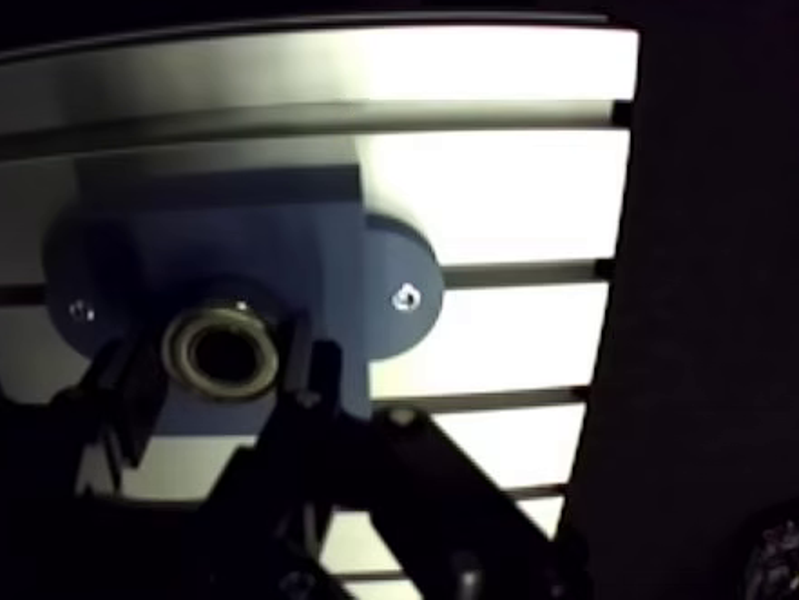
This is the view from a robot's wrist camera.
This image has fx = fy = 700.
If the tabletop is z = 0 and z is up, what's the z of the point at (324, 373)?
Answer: 51mm
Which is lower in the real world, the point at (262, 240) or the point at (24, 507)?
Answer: the point at (262, 240)
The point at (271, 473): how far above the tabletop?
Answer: 102mm
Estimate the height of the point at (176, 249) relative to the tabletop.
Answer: 25mm
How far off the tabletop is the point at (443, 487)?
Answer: 101mm
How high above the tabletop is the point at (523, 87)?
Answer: 0mm
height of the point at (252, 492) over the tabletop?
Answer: 107mm
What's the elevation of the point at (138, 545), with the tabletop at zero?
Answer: 115mm
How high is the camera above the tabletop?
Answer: 176mm
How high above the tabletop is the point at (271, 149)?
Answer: 0mm
